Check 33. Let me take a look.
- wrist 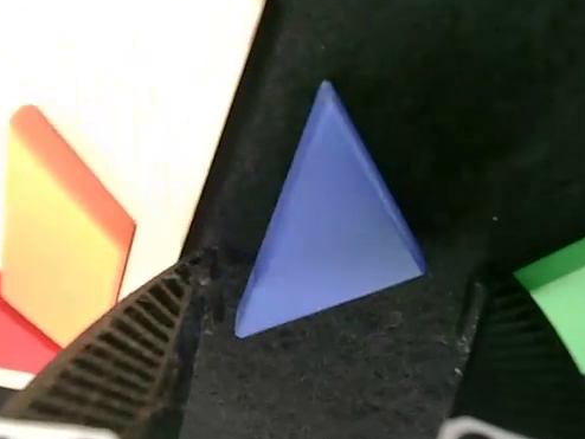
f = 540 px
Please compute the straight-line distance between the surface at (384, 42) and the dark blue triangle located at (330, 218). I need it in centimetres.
3.7

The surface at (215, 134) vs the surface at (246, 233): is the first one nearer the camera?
yes

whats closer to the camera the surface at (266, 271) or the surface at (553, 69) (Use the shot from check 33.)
surface at (553, 69)

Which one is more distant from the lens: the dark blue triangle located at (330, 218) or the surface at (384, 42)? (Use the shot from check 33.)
dark blue triangle located at (330, 218)

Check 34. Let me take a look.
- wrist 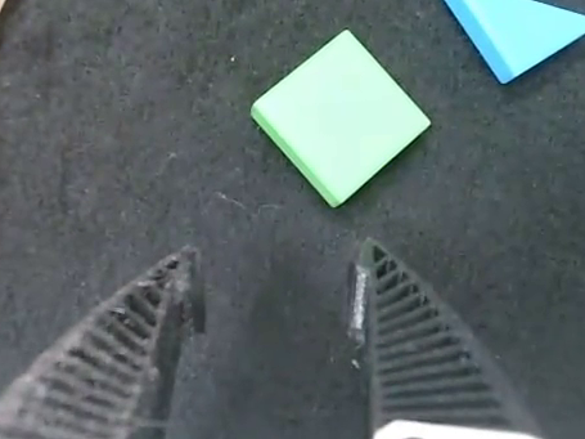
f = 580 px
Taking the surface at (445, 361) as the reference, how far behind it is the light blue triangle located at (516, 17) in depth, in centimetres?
7.2

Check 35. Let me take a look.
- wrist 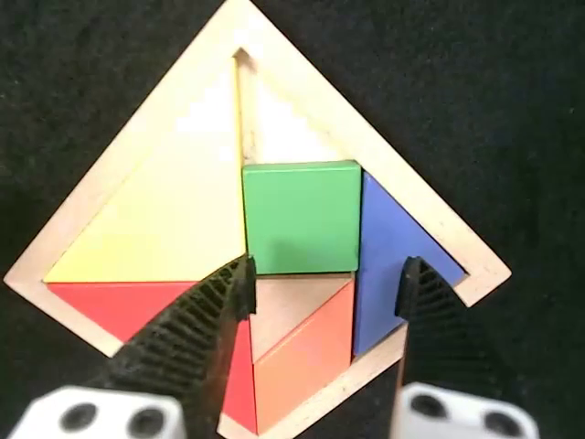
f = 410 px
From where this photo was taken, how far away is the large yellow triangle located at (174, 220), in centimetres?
13.6

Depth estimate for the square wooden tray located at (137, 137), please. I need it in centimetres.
12.7

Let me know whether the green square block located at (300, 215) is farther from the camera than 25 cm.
no

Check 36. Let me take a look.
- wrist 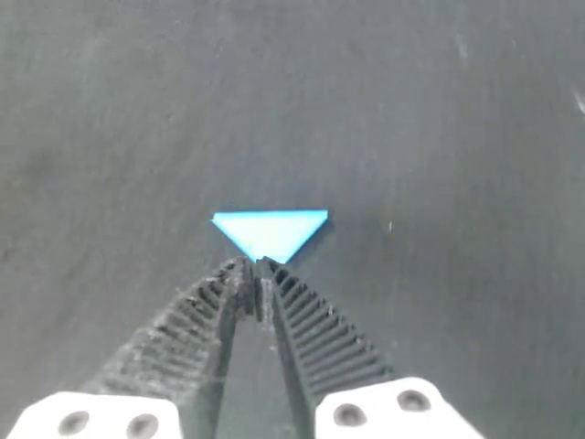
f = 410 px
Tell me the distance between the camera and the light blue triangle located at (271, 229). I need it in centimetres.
17.2

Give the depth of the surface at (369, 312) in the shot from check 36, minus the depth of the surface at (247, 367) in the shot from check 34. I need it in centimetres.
2.7

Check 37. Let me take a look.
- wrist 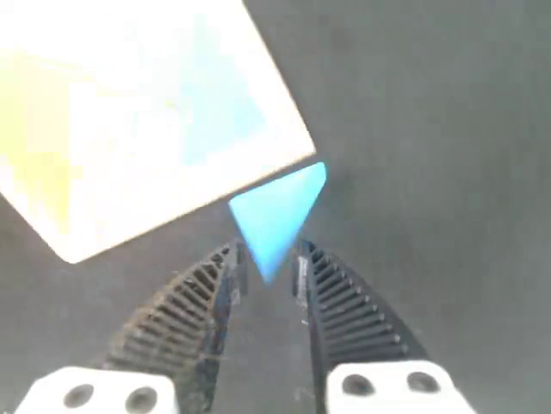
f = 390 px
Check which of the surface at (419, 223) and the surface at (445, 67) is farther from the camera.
surface at (419, 223)

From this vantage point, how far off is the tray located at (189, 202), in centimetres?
17.0

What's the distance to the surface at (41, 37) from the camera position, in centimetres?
14.0

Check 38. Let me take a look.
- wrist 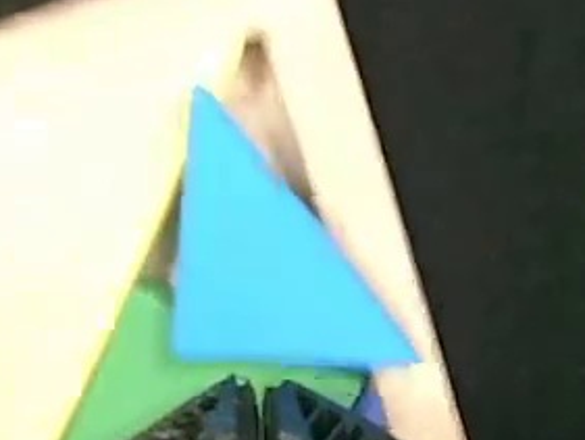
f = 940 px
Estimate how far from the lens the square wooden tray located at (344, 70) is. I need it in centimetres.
13.4

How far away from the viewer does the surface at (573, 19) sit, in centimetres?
13.7

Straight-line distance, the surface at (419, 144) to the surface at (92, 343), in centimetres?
5.6

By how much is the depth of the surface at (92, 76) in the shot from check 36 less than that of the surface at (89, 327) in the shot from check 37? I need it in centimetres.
2.6

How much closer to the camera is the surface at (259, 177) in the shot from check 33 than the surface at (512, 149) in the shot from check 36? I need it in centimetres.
7.7

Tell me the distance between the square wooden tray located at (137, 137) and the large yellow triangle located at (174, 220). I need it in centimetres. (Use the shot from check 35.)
2.8

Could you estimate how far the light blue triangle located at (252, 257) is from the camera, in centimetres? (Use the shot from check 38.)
13.6

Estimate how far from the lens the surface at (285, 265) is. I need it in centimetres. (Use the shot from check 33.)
12.1

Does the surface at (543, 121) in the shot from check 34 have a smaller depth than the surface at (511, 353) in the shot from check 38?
no

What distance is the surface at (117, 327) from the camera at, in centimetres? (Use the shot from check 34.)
10.2

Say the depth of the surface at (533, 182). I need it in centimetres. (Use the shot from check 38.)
14.3

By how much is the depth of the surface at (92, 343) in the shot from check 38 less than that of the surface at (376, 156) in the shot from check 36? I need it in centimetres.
4.5

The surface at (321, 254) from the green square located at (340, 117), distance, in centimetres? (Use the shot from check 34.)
3.7

